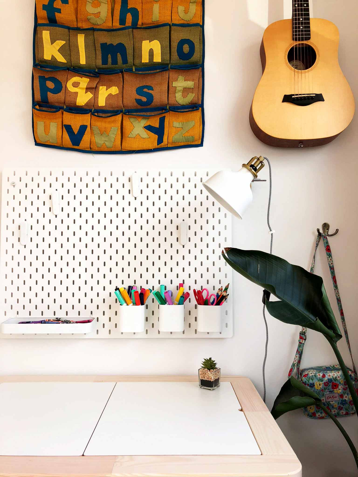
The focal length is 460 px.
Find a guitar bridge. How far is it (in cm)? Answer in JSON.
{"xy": [303, 98], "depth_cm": 146.3}
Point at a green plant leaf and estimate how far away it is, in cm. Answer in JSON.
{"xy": [287, 290], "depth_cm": 120.6}
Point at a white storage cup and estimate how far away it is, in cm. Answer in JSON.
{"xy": [132, 318], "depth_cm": 144.0}
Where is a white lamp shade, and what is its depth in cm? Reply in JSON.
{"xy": [231, 190], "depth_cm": 133.0}
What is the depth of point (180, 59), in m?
1.56
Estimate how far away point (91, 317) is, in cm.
151.1
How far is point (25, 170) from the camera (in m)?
1.55
